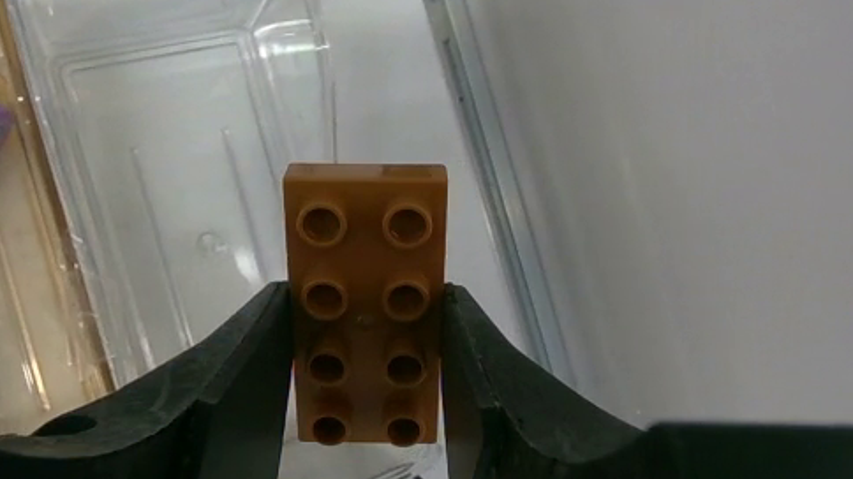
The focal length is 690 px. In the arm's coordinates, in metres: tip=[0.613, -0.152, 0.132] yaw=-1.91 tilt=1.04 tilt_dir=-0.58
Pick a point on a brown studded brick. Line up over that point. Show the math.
Brown studded brick: pixel (365, 270)
Spot straight below the gripper: (365, 300)
Offset right in the image ≈ -0.005 m
Offset up in the image ≈ 0.006 m
Image right, in the arm's axes = (cos(yaw), sin(yaw)) = (cos(-1.91), sin(-1.91)) = (-0.333, -0.943)
Image up, in the arm's axes = (-sin(yaw), cos(yaw)) = (0.943, -0.333)
Move = offset right × image right + offset up × image up = -0.005 × (-0.333, -0.943) + 0.006 × (0.943, -0.333) = (0.007, 0.003) m
New position = tip + move = (0.613, -0.152) + (0.007, 0.003) = (0.620, -0.149) m
Distance to move = √(0.007² + 0.003²) = 0.008 m
Lined up before the move (within 0.02 m)? 0.008 < 0.02, so yes
